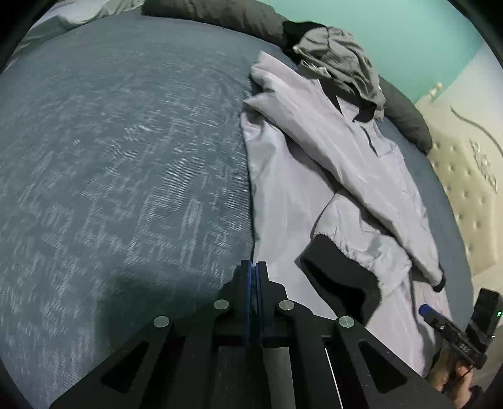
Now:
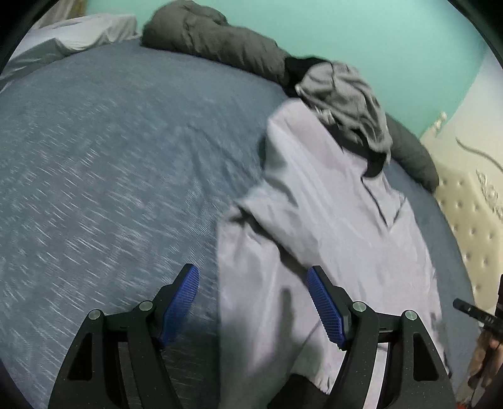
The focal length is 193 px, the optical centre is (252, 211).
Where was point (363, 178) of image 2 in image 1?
[355, 120]
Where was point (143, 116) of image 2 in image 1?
[171, 61]
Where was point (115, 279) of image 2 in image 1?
[172, 146]
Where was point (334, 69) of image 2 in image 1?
[329, 32]
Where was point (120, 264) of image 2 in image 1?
[176, 138]
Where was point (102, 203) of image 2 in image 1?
[155, 106]
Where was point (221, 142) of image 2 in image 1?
[238, 79]
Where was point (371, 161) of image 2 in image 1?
[362, 108]
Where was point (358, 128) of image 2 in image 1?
[351, 82]
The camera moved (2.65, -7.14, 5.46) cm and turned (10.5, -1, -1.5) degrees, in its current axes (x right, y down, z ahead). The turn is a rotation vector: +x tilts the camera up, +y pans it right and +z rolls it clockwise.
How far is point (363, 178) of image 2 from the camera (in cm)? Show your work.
Match in image 1: (355, 120)
Lens distortion: too large to triangulate
Depth ≈ 36.3 cm
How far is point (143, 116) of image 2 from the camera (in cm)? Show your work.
Match in image 1: (171, 61)
Lens distortion: too large to triangulate
Depth ≈ 20.2 cm
